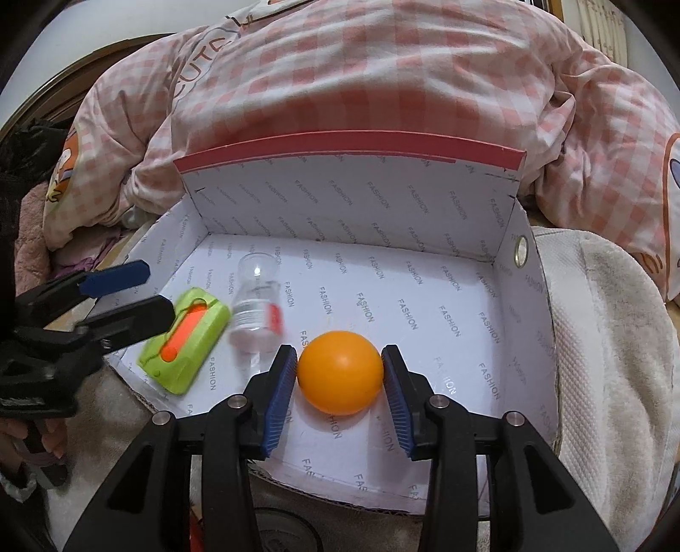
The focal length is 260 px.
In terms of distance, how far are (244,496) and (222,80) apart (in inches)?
11.28

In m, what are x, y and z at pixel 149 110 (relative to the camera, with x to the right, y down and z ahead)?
(-0.304, -0.277, 0.258)

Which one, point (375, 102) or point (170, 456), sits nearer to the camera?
point (170, 456)

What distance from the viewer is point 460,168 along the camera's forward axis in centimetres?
13.0

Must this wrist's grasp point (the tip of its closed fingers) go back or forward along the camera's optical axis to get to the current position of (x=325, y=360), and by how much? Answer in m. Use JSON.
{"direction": "back", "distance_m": 0.026}

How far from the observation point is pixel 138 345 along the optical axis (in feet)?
0.542

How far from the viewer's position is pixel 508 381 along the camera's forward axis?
110 millimetres

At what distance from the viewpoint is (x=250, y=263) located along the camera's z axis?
0.193 m

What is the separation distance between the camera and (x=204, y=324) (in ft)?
0.496

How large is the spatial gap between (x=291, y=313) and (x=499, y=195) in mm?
153

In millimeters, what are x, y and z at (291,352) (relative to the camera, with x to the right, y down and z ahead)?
(-22, 31, 114)

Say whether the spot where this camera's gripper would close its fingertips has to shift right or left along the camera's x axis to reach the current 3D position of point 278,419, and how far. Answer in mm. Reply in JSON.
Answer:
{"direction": "left", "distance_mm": 23}

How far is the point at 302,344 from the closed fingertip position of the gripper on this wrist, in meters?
0.033

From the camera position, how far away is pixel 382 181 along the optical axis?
158mm

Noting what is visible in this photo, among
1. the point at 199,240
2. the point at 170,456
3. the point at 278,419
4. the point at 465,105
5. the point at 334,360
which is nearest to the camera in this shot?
the point at 170,456

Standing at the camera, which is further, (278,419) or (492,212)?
(492,212)

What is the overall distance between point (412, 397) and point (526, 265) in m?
0.097

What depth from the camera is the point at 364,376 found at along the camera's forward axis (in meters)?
0.102

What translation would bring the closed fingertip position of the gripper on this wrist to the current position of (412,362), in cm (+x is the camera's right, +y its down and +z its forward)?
(3.8, 0.6, 0.6)

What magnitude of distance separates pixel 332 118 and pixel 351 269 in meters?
0.110

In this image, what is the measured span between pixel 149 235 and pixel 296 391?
0.183 metres

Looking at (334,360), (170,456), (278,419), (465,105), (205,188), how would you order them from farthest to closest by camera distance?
(205,188)
(465,105)
(334,360)
(278,419)
(170,456)

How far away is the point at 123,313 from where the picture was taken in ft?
0.282

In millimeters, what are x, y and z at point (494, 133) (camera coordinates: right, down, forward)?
(105, -103, 133)

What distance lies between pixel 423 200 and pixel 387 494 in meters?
0.170

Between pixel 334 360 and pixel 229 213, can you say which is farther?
pixel 229 213

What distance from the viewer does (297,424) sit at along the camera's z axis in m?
0.120
